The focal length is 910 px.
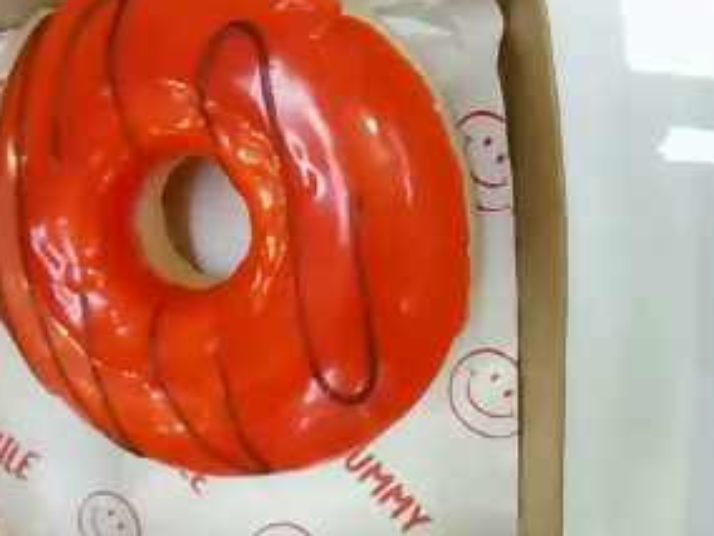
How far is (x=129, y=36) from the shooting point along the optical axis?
14.1cm

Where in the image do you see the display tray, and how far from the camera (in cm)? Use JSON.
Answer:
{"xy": [690, 1], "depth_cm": 15.2}

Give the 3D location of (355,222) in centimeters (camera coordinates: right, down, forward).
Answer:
(0.0, -0.7, 13.8)

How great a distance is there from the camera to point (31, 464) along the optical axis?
0.646 feet

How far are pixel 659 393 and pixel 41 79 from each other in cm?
12.5

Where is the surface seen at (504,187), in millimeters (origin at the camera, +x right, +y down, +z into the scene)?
(26, -15, 160)

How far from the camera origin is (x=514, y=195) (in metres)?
0.160

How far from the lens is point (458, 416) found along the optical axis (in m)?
0.176

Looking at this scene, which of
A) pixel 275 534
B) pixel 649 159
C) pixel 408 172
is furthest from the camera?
pixel 275 534

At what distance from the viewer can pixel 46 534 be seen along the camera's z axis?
0.202 metres

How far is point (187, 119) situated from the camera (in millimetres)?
141

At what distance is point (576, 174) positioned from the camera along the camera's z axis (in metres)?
0.163

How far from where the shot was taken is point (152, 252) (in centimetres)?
15.8

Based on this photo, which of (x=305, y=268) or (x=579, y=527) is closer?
(x=305, y=268)

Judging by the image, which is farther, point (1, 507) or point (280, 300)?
point (1, 507)

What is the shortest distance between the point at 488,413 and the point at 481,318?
0.019 metres

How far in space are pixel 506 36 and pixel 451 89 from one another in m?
0.013
